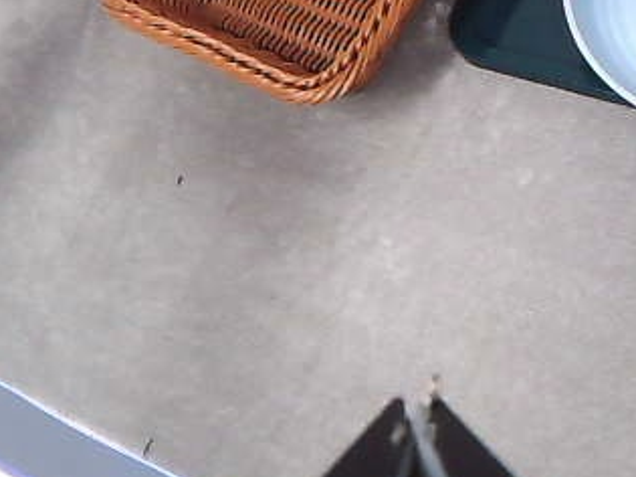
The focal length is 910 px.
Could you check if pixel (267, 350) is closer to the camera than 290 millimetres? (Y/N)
N
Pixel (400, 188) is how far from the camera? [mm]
About 493 millimetres from the camera.
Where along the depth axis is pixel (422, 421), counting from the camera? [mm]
About 121 millimetres from the camera.
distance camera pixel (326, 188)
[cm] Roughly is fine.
51 centimetres or so.
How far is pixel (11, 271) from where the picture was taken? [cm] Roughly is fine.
Looks like 59 centimetres.
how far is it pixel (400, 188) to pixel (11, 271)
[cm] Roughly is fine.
I'd say 26 centimetres.
